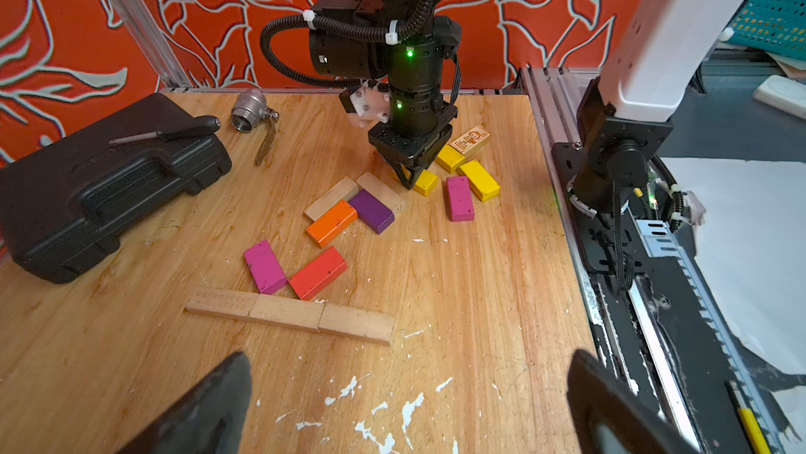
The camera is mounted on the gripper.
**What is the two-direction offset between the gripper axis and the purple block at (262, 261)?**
left 17.1 cm; down 15.6 cm

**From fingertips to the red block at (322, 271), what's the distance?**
28.8 cm

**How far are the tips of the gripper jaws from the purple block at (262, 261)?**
33.0 cm

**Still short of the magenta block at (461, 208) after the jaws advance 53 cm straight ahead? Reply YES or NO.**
NO

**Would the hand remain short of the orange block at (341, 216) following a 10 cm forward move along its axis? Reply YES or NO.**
YES

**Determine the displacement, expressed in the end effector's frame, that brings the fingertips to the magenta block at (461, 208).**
right 6.8 cm; down 12.2 cm; forward 29.2 cm

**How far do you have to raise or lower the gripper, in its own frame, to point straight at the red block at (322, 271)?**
down 15.8 cm

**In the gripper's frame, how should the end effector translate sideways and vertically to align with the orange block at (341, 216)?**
left 8.6 cm; down 13.0 cm

